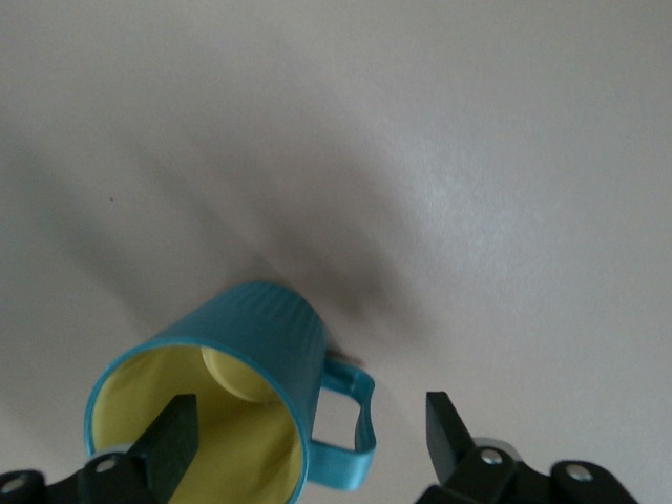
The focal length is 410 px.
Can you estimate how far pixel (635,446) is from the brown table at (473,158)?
18 centimetres.
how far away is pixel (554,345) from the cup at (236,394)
18 centimetres.
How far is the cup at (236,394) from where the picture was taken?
23 centimetres.
